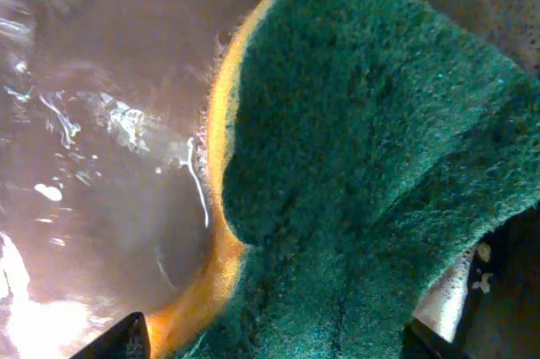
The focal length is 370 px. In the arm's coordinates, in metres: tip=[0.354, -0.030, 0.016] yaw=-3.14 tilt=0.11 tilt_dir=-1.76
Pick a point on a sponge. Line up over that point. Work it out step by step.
Sponge: pixel (389, 140)
Going straight down, the gripper lands at: (267, 331)
Error right in the image ≈ 0.028 m
Error up in the image ≈ 0.048 m
Image right, in the arm's axes = (cos(yaw), sin(yaw)) = (cos(-3.14), sin(-3.14)) = (-1.000, -0.002)
Image up, in the arm's axes = (-sin(yaw), cos(yaw)) = (0.002, -1.000)
Move = error right × image right + error up × image up = 0.028 × (-1.000, -0.002) + 0.048 × (0.002, -1.000) = (-0.028, -0.048) m
Goal = tip + move = (0.354, -0.030) + (-0.028, -0.048) = (0.326, -0.078) m
Length of the move = √((-0.028)² + (-0.048)²) = 0.056 m
Lined up to begin with (within 0.02 m)? 0.056 ≥ 0.02, so no
